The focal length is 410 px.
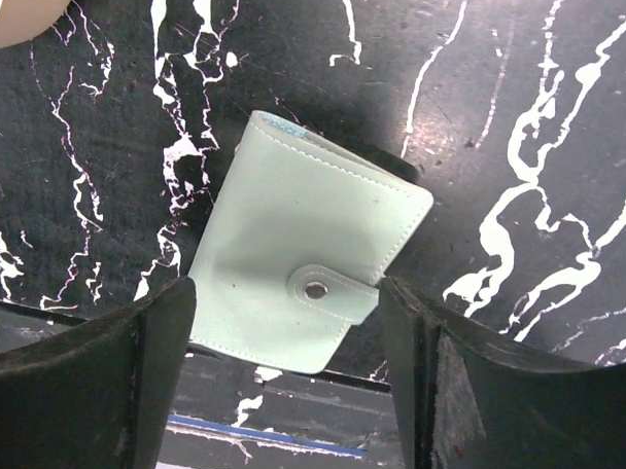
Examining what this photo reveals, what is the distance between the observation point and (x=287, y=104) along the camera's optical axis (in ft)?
0.480

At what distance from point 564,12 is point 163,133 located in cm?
14.3

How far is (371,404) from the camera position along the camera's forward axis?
243 mm

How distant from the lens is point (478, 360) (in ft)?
0.225

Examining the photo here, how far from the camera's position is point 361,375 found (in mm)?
228

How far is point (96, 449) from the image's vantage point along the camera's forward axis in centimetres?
7.2

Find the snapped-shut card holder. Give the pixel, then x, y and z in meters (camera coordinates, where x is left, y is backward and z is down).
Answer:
(308, 255), at (0.002, -0.160, 0.008)

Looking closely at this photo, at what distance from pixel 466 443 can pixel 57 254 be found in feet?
0.612

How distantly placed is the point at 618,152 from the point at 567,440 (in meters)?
0.146

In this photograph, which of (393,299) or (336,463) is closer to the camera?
(393,299)

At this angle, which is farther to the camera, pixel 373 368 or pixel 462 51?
pixel 373 368

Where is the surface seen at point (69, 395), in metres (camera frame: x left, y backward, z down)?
(0.039, -0.063, 0.026)

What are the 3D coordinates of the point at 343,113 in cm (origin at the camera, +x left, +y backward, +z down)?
(-1.1, -14.8, -4.4)

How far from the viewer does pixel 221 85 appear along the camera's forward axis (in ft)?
0.469

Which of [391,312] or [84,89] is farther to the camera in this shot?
[84,89]

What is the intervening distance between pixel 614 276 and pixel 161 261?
0.686 ft

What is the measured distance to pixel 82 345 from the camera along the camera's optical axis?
80 millimetres

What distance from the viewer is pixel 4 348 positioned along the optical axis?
0.736 feet
